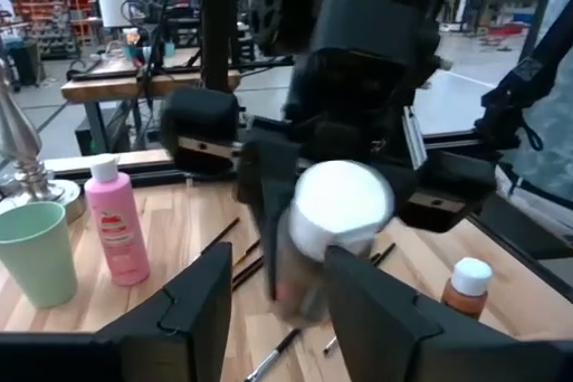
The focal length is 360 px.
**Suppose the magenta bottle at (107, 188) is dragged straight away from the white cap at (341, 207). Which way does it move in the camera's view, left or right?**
left

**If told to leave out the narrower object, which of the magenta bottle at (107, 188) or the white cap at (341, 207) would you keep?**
the magenta bottle

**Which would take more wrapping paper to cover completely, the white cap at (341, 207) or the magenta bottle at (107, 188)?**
the magenta bottle

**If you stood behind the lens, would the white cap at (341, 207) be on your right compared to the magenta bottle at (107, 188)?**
yes

